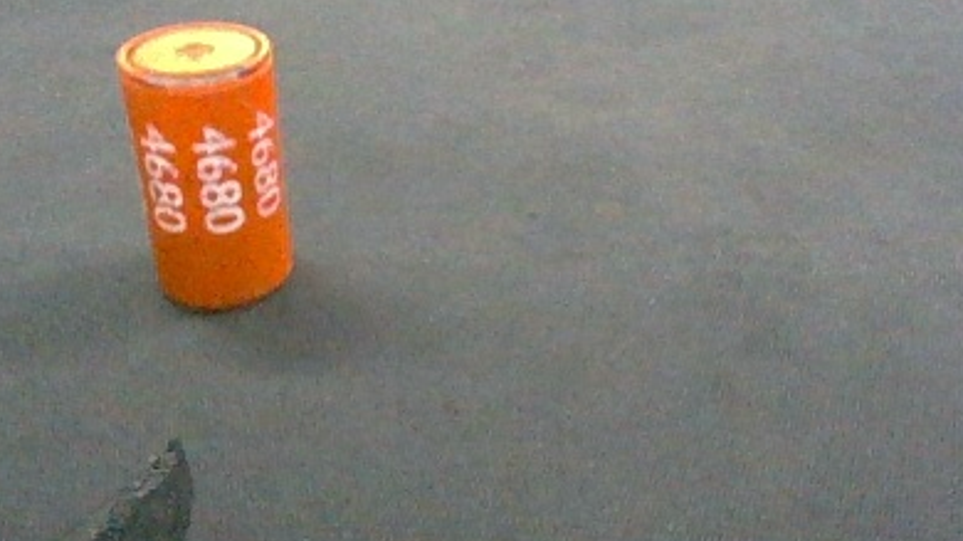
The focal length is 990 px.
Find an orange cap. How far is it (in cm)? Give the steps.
Location: (203, 166)
Edges: (191, 23), (223, 310)
Size in pixels = √((223 − 191)² + (310 − 23)²) = 289 px
True size ≈ 9.5 cm
Depth = focal length × true size / size in pixels = 990 × 9.5 / 289 = 32.5 cm
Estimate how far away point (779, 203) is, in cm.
41.4
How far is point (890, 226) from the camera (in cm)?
40.1
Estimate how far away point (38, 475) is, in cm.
27.1
